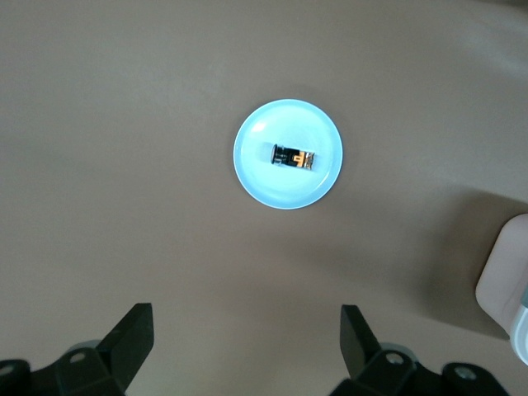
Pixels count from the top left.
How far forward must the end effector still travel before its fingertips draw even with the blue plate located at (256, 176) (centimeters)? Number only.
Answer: 41.2
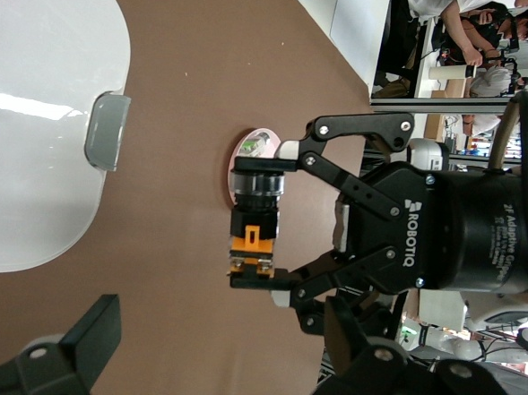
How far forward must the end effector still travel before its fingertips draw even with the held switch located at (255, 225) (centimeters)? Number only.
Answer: 4.2
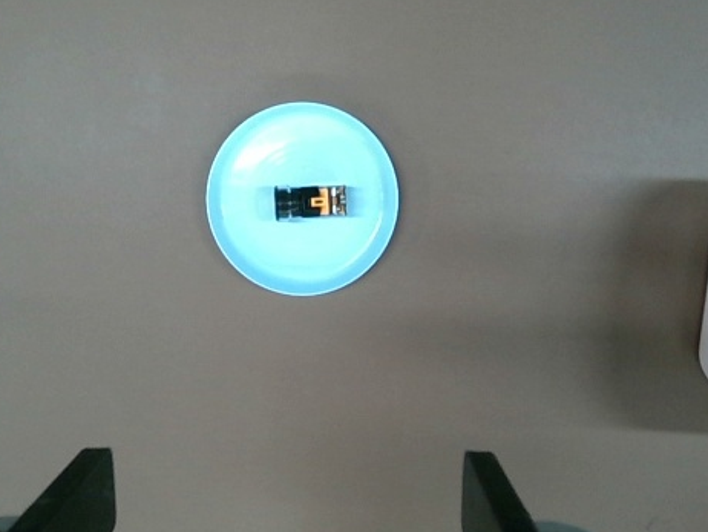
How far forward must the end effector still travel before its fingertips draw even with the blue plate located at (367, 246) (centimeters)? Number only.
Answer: 43.2
